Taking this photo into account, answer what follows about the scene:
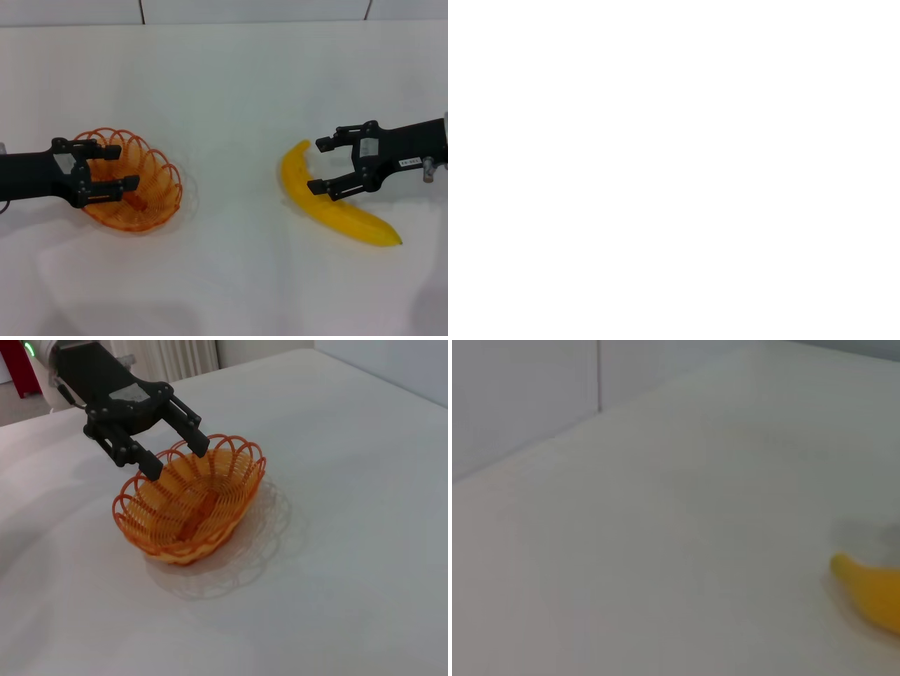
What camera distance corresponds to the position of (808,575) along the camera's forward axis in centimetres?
44.0

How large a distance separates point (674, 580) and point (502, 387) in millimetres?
202

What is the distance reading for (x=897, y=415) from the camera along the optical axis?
684 mm

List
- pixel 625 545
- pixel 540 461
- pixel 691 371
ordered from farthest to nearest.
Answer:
1. pixel 691 371
2. pixel 540 461
3. pixel 625 545

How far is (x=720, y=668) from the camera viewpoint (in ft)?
1.206

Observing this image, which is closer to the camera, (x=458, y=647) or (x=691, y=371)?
(x=458, y=647)

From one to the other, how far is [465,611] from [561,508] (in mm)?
123

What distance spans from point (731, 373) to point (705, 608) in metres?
0.428

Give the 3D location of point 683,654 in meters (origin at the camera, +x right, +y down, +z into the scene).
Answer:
(0.004, 0.077, 0.376)

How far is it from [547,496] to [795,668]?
0.237 meters

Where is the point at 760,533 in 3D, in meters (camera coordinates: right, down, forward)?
(0.057, 0.018, 0.484)

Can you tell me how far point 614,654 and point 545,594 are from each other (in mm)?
67

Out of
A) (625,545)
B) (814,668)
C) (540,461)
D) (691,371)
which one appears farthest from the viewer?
(691,371)

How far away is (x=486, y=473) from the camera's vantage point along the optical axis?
0.546 m

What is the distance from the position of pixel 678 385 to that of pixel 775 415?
117 millimetres

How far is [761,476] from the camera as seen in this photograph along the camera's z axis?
0.560 metres

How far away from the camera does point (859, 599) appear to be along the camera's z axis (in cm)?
40.7

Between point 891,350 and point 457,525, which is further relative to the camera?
point 891,350

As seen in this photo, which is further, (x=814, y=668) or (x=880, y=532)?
(x=880, y=532)

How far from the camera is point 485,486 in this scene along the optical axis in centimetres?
53.1

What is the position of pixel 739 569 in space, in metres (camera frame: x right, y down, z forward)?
(0.040, 0.038, 0.447)

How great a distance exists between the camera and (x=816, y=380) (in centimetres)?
77.4

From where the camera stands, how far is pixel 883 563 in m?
0.455
